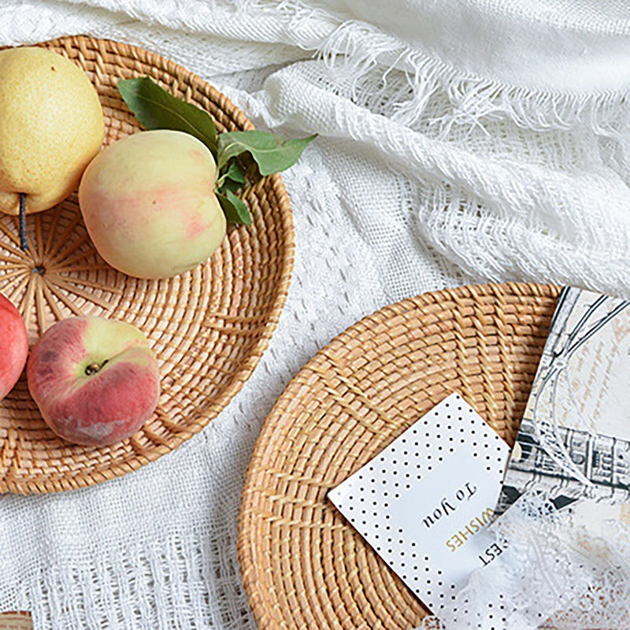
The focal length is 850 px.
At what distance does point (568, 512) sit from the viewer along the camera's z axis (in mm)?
623

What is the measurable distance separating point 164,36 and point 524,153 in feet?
1.10

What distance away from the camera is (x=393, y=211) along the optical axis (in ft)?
2.44

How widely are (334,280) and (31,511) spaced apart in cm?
31

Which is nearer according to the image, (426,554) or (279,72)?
(426,554)

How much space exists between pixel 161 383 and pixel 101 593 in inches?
6.4

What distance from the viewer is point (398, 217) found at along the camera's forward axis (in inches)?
29.3

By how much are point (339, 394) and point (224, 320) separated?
11 centimetres

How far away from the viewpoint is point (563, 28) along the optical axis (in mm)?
684

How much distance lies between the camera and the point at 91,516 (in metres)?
0.65

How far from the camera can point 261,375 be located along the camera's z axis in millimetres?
694

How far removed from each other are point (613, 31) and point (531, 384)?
291 millimetres

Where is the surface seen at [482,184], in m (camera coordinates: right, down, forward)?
(0.14, -0.11, 0.71)

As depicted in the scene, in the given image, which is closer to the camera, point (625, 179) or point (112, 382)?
point (112, 382)

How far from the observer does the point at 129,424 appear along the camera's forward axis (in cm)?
61

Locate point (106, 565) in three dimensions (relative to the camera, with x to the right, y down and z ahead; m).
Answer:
(-0.16, 0.19, 0.63)

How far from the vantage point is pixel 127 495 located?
65 centimetres

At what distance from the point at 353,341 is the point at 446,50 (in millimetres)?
262

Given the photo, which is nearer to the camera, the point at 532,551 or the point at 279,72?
the point at 532,551

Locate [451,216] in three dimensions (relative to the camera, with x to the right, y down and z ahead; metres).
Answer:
(0.12, -0.08, 0.73)

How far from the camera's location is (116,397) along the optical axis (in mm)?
597
